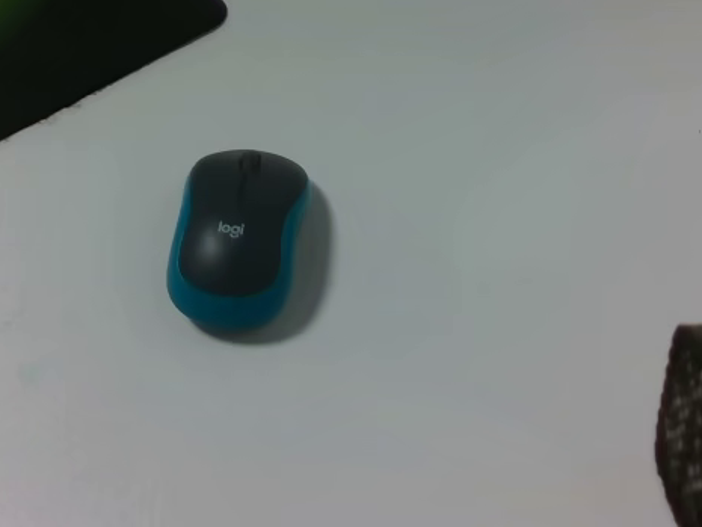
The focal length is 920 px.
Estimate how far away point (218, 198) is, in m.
0.40
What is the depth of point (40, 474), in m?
0.36
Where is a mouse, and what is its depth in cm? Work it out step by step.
Position in the image: (245, 195)
Opposite edges: (177, 227), (293, 252)
Apparent span = √((293 − 177)² + (252 − 227)²) = 119 px
Real span ≈ 5.1 cm
Depth = focal length × real span / apparent span = 920 × 5.1 / 119 = 39.4 cm
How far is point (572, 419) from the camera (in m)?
0.38
